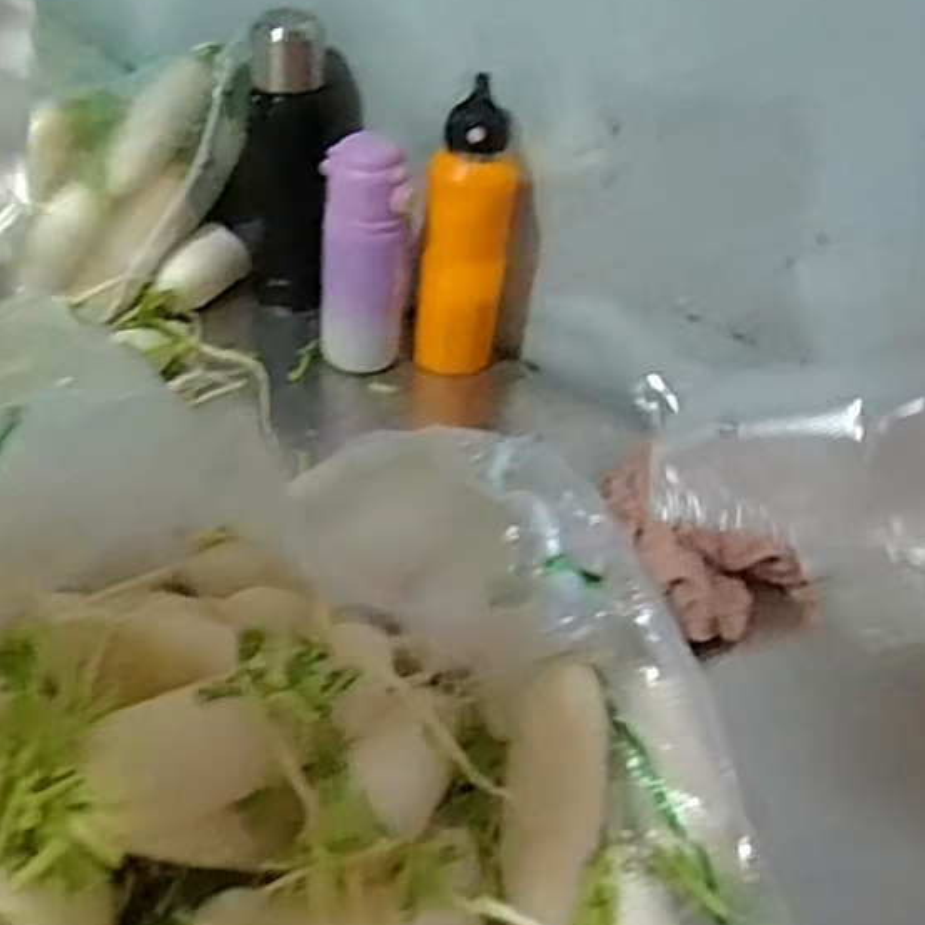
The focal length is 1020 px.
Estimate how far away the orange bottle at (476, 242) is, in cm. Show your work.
Opposite edges: (486, 73), (432, 375)
Physical span: about 26.7 cm
Apparent span = sqrt((486 - 432)^2 + (375 - 73)^2) = 307 px
Depth = focal length * physical span / apparent span = 1020 * 26.7 / 307 = 88.7 cm
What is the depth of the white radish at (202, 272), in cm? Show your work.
Opposite edges: (170, 298), (241, 239)
Physical span: about 8.9 cm
Apparent span = sqrt((241 - 170)^2 + (298 - 239)^2) = 92 px
Depth = focal length * physical span / apparent span = 1020 * 8.9 / 92 = 98.7 cm
